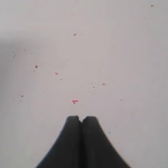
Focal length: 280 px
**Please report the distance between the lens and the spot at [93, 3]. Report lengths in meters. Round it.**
0.65

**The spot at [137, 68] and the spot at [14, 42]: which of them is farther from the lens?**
spot at [14, 42]

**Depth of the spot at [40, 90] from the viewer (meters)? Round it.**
0.50

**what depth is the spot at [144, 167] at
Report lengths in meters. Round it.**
0.39

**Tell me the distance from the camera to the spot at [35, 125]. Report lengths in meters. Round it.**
0.45

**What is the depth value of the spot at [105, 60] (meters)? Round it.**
0.52

